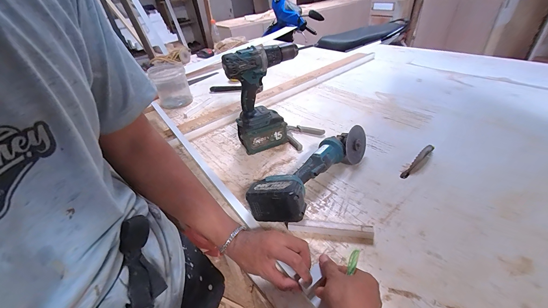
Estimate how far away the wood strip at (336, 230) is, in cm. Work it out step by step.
Edge pixels: (288, 224), (374, 233)
True size ≈ 17.0 cm
Apparent size = √((374 - 288)² + (233 - 224)²) = 86 px
Focal length ≈ 240 px
Distance = focal length · true size / apparent size = 240 · 17.0 / 86 = 47.4 cm
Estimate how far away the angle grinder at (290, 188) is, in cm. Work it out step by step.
Edge pixels: (251, 214), (366, 143)
True size ≈ 32.2 cm
Apparent size = √((366 - 251)² + (214 - 143)²) = 135 px
Distance = focal length · true size / apparent size = 240 · 32.2 / 135 = 57.2 cm
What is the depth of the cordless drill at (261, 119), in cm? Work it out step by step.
Edge pixels: (260, 45), (260, 152)
True size ≈ 29.9 cm
Apparent size = 152 - 45 = 107 px
Distance = focal length · true size / apparent size = 240 · 29.9 / 107 = 67.1 cm
